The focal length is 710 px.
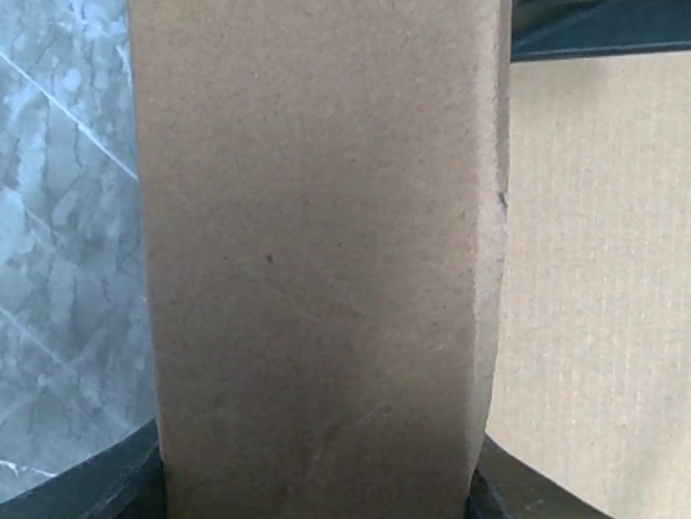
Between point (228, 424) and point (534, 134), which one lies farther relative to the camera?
point (534, 134)

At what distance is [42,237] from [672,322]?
0.743 ft

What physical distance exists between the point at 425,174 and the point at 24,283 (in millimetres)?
229

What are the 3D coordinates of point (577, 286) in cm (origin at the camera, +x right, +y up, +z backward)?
(6.3, -0.8, -19.2)

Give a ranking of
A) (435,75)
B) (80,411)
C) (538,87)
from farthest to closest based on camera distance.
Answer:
(80,411), (538,87), (435,75)

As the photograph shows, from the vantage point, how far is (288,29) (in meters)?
0.086

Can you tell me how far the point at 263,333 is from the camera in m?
0.092

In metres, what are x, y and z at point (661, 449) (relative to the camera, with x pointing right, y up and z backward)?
(0.091, -0.055, -0.199)

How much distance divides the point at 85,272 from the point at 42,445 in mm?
69

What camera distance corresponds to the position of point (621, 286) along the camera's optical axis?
0.192m

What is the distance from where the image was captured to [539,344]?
0.194m

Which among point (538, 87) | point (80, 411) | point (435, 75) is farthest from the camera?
point (80, 411)

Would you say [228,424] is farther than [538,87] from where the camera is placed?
No

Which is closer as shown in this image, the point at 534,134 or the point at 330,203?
the point at 330,203

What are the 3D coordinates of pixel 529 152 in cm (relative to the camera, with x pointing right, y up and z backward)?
(4.8, 2.8, -18.9)

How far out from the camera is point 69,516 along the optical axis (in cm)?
8.0

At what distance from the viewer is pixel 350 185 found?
0.087 m

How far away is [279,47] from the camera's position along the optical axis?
0.086 metres

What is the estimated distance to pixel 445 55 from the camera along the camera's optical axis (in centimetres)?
8.3

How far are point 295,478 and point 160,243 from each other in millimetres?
36

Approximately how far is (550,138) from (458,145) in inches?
4.51

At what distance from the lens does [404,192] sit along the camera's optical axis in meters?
0.086
